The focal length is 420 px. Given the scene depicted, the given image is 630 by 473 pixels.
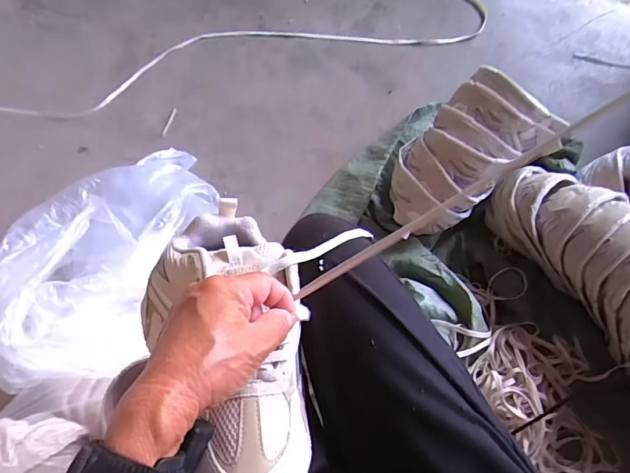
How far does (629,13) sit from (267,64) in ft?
2.783

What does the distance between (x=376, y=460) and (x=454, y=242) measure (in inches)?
20.71

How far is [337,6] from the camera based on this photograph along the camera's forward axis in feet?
3.207

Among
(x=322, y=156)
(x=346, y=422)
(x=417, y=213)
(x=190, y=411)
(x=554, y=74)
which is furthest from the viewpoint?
(x=554, y=74)

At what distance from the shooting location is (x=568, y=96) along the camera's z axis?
0.917 m

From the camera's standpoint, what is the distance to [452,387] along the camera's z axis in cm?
31.1

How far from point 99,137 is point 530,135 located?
809 millimetres

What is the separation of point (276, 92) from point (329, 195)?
0.254 m

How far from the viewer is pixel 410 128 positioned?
0.852 m

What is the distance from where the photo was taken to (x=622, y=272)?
1.910 feet

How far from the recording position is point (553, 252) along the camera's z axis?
2.168 feet

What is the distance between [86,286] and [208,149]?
1.221 feet

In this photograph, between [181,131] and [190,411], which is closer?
[190,411]

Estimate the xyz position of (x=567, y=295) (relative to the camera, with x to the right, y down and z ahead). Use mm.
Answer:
(425, 101, 703)

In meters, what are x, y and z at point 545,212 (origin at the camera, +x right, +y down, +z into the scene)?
(0.367, -0.036, 0.675)

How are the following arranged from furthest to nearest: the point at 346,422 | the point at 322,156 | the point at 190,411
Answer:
the point at 322,156 > the point at 346,422 > the point at 190,411

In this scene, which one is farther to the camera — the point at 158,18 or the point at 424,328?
the point at 158,18

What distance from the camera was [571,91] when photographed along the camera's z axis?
90.7 cm

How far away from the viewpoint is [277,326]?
0.279 metres

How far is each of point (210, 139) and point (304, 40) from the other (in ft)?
1.024

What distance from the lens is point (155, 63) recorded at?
92.7 cm

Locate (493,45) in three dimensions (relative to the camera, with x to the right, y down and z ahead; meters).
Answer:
(0.400, -0.424, 0.972)

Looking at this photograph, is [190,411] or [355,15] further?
[355,15]
